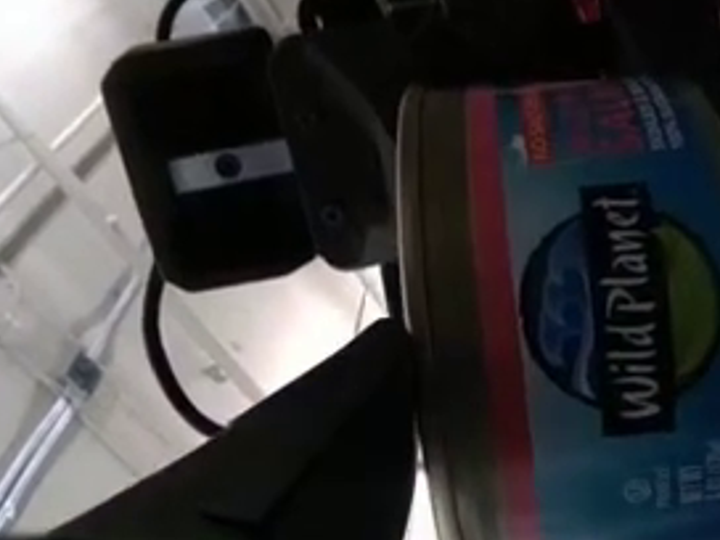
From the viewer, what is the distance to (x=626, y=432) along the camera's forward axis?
97mm

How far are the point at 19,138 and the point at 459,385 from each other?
3.460m

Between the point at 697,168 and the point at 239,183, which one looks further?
the point at 239,183

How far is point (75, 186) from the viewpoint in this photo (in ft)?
11.414

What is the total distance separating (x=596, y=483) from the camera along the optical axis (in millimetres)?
99

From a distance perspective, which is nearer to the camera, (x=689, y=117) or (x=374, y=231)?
(x=689, y=117)

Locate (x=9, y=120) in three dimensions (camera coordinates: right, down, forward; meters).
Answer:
(-1.199, -0.531, 3.272)

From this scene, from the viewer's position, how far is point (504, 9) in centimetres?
21.8

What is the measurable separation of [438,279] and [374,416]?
0.078ft

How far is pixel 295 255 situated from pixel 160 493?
6.76 inches

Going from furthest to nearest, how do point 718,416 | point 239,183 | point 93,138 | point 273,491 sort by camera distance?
point 93,138, point 239,183, point 718,416, point 273,491

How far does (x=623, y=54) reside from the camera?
210mm

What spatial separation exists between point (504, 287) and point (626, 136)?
2.6cm

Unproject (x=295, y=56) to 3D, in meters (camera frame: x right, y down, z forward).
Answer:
(-0.014, -0.049, 0.201)

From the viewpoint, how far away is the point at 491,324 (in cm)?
9.9

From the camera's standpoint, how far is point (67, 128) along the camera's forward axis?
3.615 meters

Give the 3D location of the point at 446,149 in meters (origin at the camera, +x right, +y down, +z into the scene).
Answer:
(0.011, -0.015, 0.107)

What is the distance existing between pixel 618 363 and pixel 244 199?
0.485 feet

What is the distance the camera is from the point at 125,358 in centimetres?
356.3

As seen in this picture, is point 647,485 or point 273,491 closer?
point 273,491

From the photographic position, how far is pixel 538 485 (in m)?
0.100

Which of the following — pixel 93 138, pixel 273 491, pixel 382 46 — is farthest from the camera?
pixel 93 138

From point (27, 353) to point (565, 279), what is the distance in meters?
3.310
